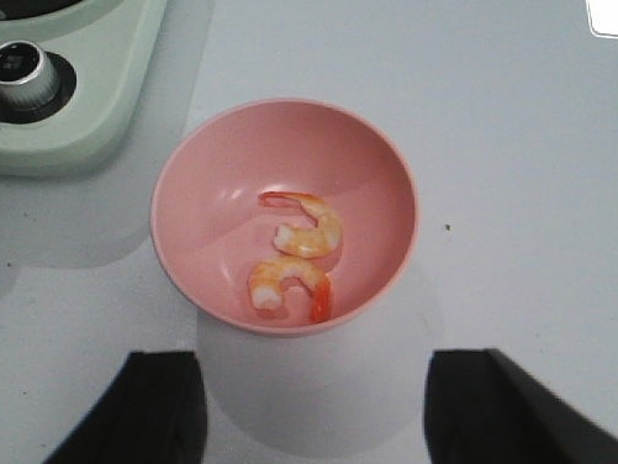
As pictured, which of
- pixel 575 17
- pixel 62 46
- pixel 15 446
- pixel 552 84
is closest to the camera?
pixel 15 446

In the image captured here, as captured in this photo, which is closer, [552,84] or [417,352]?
[417,352]

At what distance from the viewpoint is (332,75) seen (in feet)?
1.384

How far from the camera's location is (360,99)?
413 millimetres

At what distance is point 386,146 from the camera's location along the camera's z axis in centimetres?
32.6

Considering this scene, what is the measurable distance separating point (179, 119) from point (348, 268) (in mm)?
157

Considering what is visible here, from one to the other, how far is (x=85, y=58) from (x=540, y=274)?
288 mm

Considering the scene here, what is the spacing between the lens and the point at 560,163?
391mm

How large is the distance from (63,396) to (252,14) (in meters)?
0.290

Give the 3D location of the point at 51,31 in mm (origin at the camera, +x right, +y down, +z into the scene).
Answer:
(-149, -116, 352)

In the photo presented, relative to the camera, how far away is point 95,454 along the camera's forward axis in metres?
0.086

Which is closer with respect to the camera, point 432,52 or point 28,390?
point 28,390

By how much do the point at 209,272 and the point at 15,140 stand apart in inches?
4.82

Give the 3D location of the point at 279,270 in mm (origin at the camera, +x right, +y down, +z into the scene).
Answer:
(-16, 22, 336)

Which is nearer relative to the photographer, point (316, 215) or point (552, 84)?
point (316, 215)

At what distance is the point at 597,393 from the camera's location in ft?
1.069

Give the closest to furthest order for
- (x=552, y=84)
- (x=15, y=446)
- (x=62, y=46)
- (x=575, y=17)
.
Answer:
(x=15, y=446)
(x=62, y=46)
(x=552, y=84)
(x=575, y=17)

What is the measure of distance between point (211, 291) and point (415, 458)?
0.446 ft

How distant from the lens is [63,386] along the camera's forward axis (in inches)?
12.72

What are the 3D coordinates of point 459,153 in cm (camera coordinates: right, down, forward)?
(9.7, -5.0, 39.3)

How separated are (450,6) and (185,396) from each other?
0.421m

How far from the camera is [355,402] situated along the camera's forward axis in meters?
0.322

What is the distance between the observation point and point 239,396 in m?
0.323
